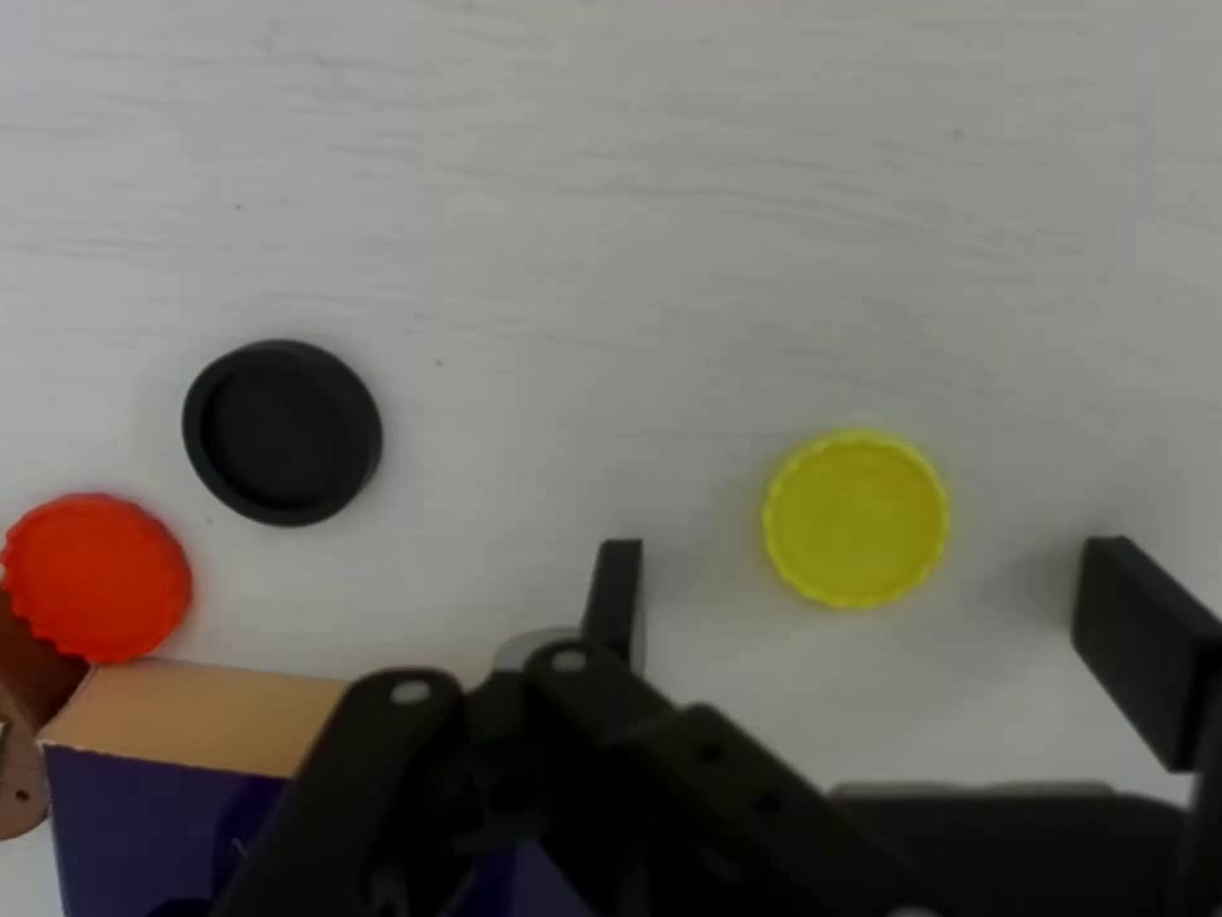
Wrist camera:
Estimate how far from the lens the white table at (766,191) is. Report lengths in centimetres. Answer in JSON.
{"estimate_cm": 14.8}
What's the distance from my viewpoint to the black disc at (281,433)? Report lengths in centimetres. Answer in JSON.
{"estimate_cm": 16.0}
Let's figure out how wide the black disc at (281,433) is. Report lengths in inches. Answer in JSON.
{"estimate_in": 1.3}
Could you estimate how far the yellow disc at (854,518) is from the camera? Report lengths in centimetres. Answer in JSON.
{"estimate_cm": 16.1}
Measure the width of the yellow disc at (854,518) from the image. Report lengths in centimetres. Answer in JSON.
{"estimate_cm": 3.2}
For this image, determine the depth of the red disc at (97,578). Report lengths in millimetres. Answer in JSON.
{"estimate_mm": 171}
